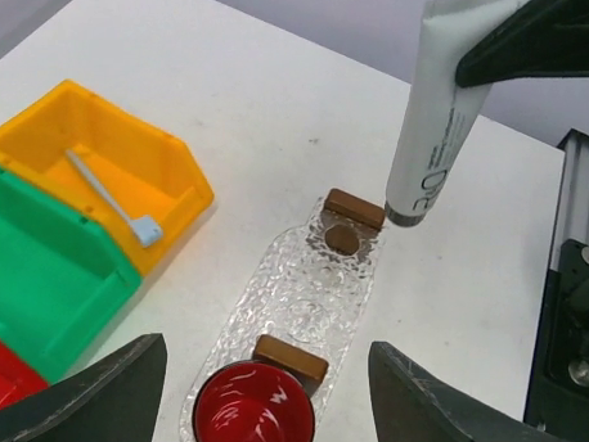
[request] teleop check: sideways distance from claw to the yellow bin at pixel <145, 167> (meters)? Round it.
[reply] left by 0.14
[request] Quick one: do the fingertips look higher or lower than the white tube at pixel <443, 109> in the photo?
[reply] lower
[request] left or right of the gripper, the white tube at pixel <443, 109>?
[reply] right
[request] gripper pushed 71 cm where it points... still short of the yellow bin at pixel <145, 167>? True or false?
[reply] false
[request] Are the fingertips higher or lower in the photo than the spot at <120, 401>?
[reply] higher
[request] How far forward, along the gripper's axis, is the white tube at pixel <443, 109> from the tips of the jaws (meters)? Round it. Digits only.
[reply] 0.13
